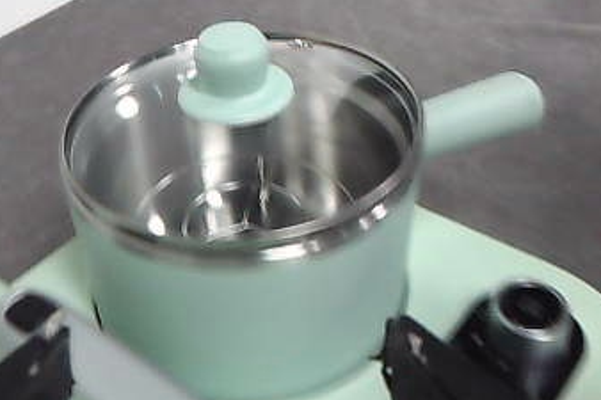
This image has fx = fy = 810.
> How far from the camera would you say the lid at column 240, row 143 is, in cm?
approx. 35.1 cm
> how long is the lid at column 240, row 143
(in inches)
approx. 6.1 in
